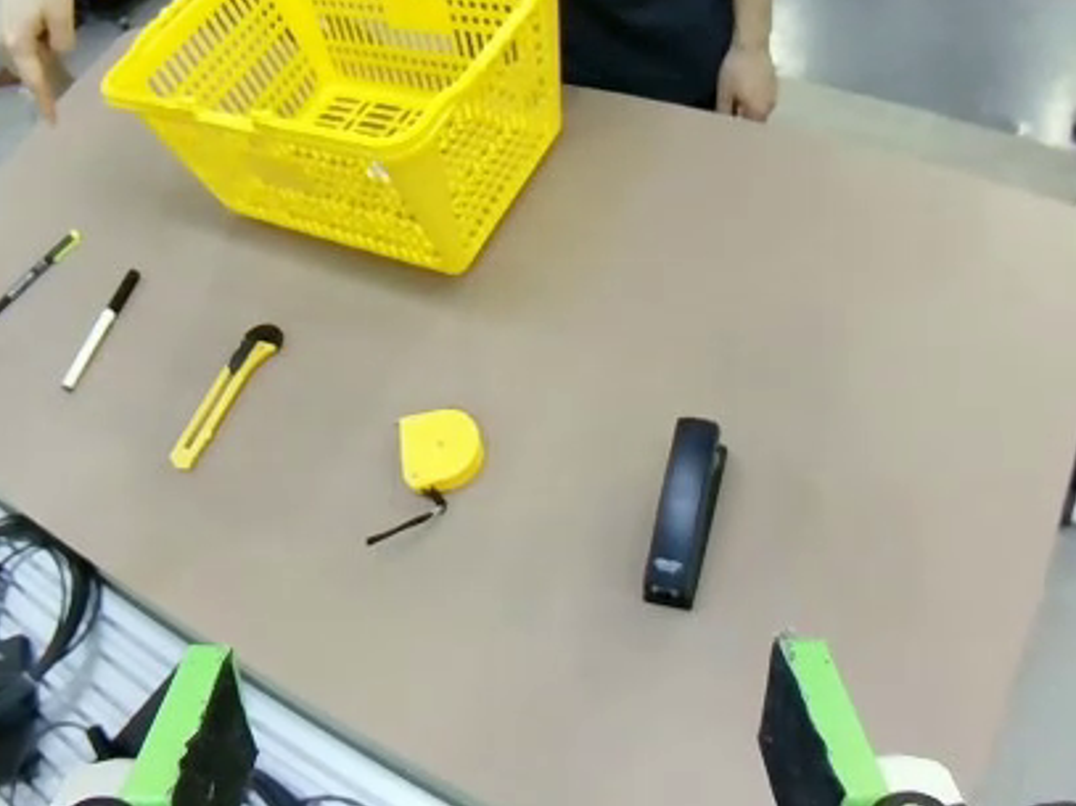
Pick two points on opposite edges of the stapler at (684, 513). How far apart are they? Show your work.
Actual span ≈ 12.1 cm
Edges: (666, 607), (704, 418)
Apparent span = √((704 - 666)² + (607 - 418)²) = 193 px
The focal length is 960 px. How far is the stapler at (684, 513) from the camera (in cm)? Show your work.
Depth = focal length × actual span / apparent span = 960 × 12.1 / 193 = 60.2 cm
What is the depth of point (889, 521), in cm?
58.9
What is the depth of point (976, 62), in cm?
204.7
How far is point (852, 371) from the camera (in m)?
0.654
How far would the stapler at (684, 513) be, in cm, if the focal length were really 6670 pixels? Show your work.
Depth = focal length × actual span / apparent span = 6670 × 12.1 / 193 = 418.2 cm
